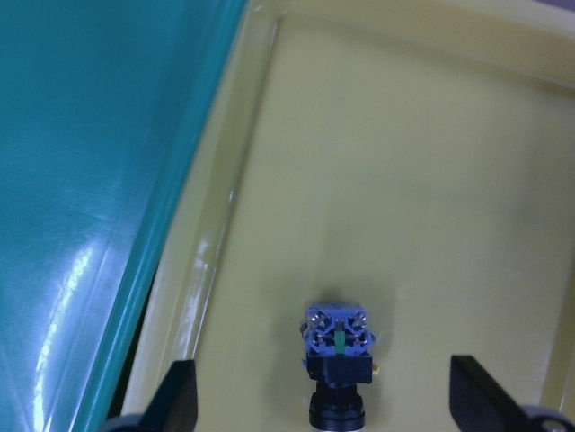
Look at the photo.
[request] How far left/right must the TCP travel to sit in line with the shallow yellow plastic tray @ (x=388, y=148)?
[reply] Just about 4.7 cm to the right.
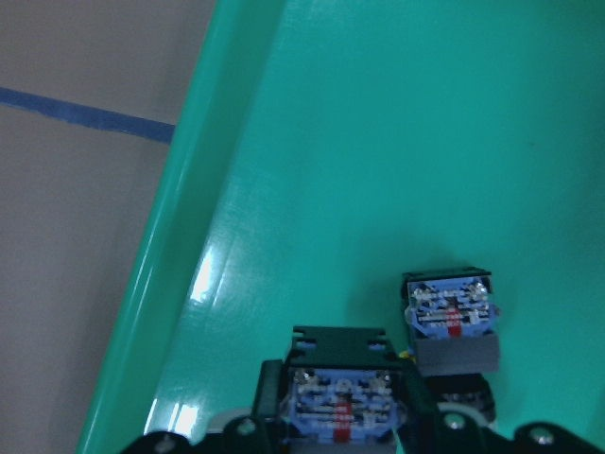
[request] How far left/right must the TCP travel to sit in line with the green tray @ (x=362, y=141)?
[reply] Just about 1.5 cm to the right.
